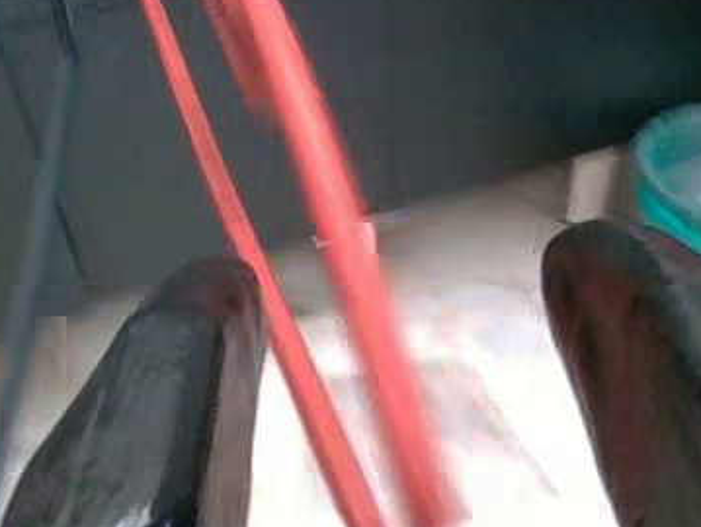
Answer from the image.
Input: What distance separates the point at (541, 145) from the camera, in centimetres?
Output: 93.6
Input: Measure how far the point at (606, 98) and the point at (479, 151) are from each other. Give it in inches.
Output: 6.5
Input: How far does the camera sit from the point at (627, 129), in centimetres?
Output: 97.3
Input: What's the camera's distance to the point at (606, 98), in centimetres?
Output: 93.3
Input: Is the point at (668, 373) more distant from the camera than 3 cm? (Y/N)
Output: Y
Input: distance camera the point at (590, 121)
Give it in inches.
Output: 37.2
